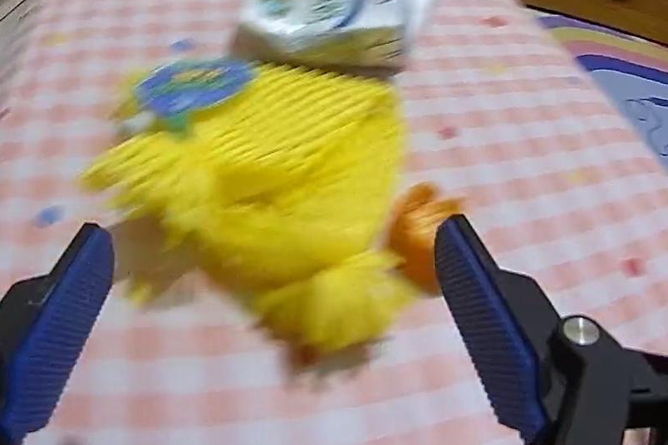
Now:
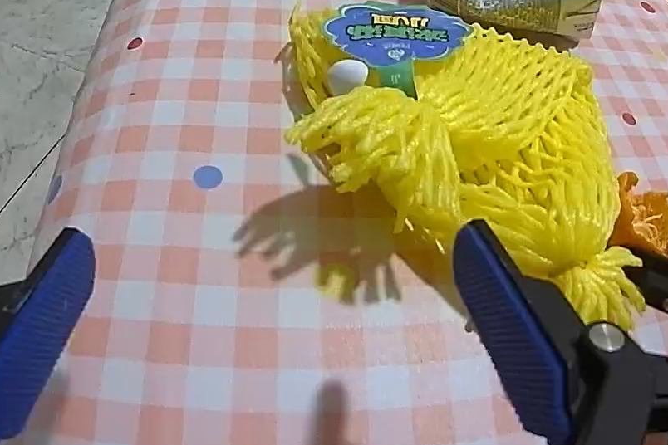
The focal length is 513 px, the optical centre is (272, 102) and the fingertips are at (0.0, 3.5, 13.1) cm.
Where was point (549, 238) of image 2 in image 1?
[299, 247]
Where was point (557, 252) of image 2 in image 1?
[308, 259]
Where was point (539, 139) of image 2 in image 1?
[316, 163]
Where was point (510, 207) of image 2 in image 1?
[270, 224]
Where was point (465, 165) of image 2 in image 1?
[242, 192]
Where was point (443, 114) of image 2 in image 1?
[208, 152]
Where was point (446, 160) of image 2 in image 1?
[198, 191]
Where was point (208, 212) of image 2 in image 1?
[47, 245]
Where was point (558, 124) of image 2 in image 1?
[339, 147]
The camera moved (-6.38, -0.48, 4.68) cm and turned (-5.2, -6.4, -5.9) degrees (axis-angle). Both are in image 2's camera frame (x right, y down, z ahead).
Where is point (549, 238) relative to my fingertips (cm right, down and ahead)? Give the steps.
Same point in image 1: (299, 247)
Lens distortion: too large to triangulate
Depth: about 14.6 cm
Right of the camera: about 9.0 cm
Down from the camera: about 4.5 cm
From the fingertips = (right, down, depth) - fingertips = (9.0, 4.5, 14.6) - (0.0, 3.5, 13.1) = (9.0, 1.0, 1.5) cm
Between the fingers? no
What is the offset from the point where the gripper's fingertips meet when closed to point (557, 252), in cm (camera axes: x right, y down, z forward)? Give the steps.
Same point in image 1: (308, 259)
Lens distortion: too large to triangulate
Depth: about 14.4 cm
Right of the camera: about 9.3 cm
Down from the camera: about 4.9 cm
From the fingertips = (right, down, depth) - fingertips = (9.3, 4.9, 14.4) - (0.0, 3.5, 13.1) = (9.3, 1.4, 1.3) cm
Between the fingers? no
